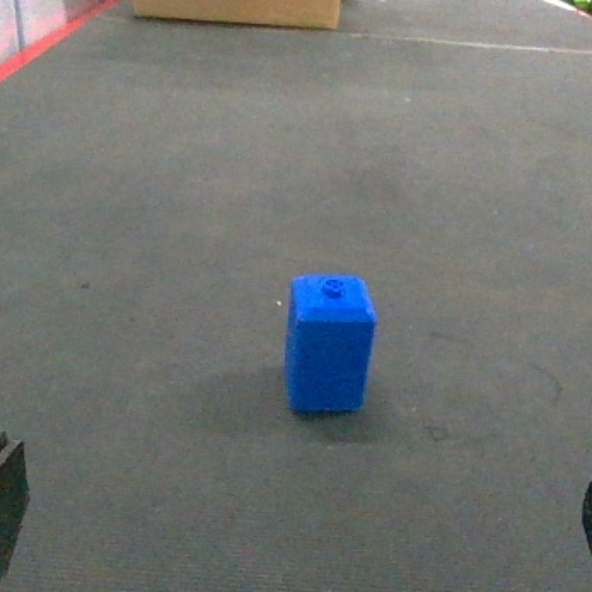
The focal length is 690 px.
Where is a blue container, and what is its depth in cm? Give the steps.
Pixel: (331, 313)
Edges: (324, 412), (336, 276)
Size in pixels = √((336 − 324)² + (412 − 276)²) = 137 px
True size ≈ 8.4 cm
Distance = focal length × true size ÷ size in pixels = 690 × 8.4 ÷ 137 = 42.3 cm
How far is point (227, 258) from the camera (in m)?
0.592
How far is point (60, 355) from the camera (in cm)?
46.4
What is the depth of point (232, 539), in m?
0.344
